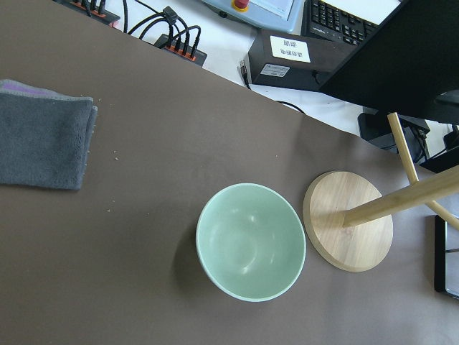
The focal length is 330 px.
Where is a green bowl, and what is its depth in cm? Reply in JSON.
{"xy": [251, 242], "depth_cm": 42.2}
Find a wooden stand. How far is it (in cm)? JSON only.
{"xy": [346, 213], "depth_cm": 48.0}
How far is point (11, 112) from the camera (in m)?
0.390
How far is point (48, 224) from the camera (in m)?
0.370
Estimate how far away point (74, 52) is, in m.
0.455
